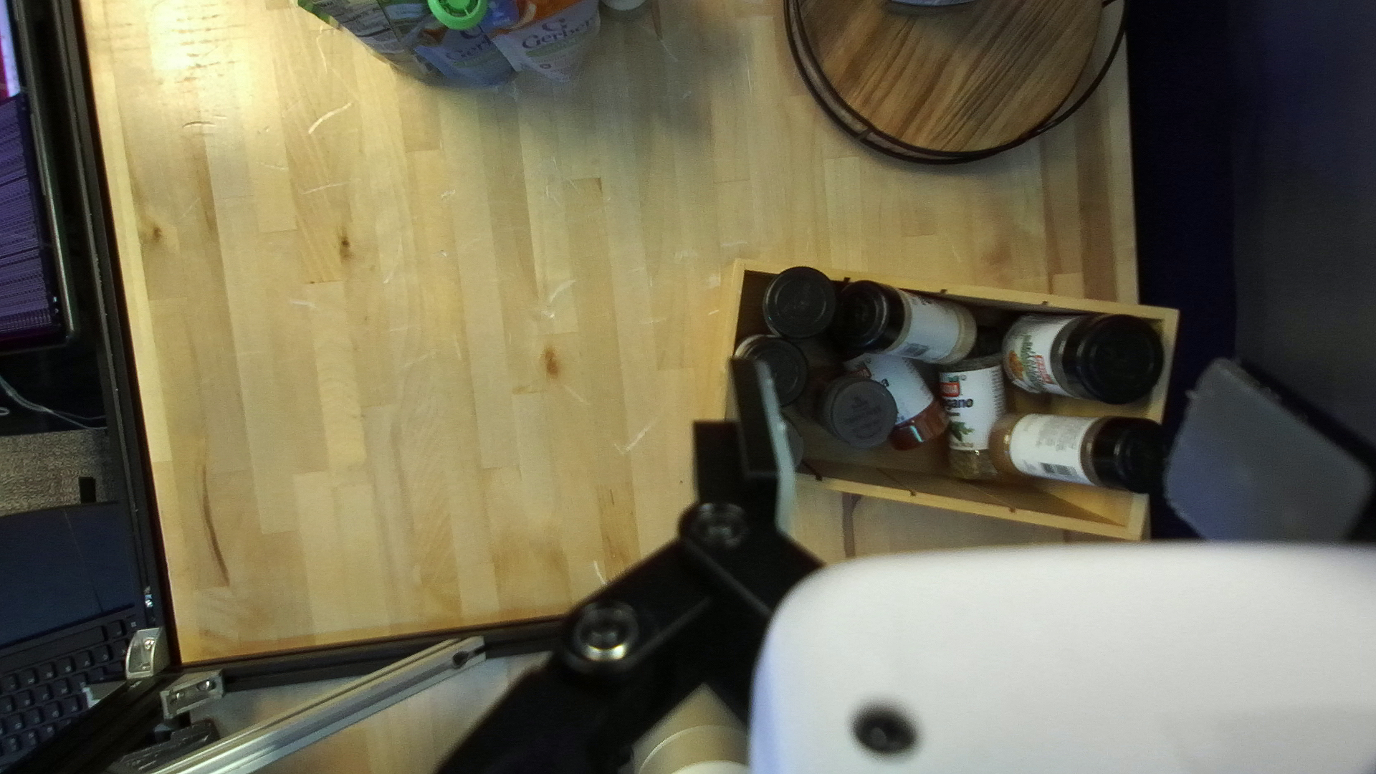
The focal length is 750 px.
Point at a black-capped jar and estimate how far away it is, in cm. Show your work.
Pixel: (900, 323)
Edge pixels: (898, 355), (912, 292)
Size in pixels = sqrt((912 - 898)**2 + (355 - 292)**2) = 65 px
True size ~ 4.1 cm
Distance from the camera = focal length * true size / size in pixels = 750 * 4.1 / 65 = 47.3 cm
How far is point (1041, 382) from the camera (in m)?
0.508
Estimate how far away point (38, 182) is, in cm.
53.6
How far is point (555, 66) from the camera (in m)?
0.530
